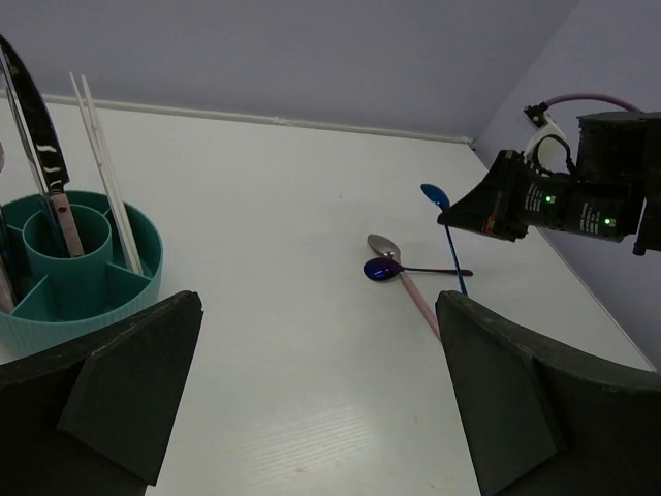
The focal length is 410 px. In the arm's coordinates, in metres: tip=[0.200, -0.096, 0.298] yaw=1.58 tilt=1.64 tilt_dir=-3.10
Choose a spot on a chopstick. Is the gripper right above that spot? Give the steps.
Chopstick: at (90, 118)
Where the gripper would land: (212, 490)
Error right in the picture ≈ -0.188 m
Error up in the picture ≈ 0.261 m
Picture right, in the arm's axes = (cos(yaw), sin(yaw)) = (cos(1.58), sin(1.58)) = (-0.009, 1.000)
Picture up, in the arm's axes = (-sin(yaw), cos(yaw)) = (-1.000, -0.009)
Move = error right × picture right + error up × picture up = -0.188 × (-0.009, 1.000) + 0.261 × (-1.000, -0.009) = (-0.259, -0.190) m
Goal = tip + move = (0.200, -0.096) + (-0.259, -0.190) = (-0.059, -0.286) m
Length of the move = √((-0.259)² + (-0.190)²) = 0.321 m
Lined up (within 0.02 m)? 0.321 ≥ 0.02, so no
